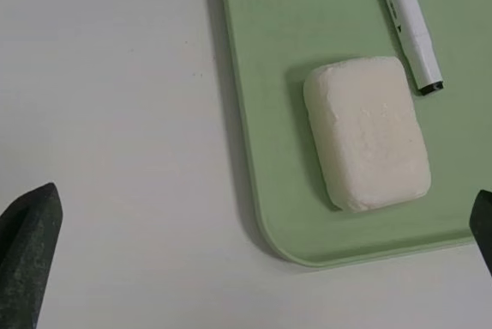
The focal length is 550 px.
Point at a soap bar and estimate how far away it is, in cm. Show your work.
Position in the image: (373, 156)
Opposite edges: (349, 60), (385, 205)
Span in the image = sqrt((385 - 349)**2 + (205 - 60)**2) = 149 px
Real span ~ 8.5 cm
Distance = focal length * real span / span in the image = 550 * 8.5 / 149 = 31.4 cm
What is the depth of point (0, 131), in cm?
28.0
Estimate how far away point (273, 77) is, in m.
0.327
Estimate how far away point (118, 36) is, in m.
0.303
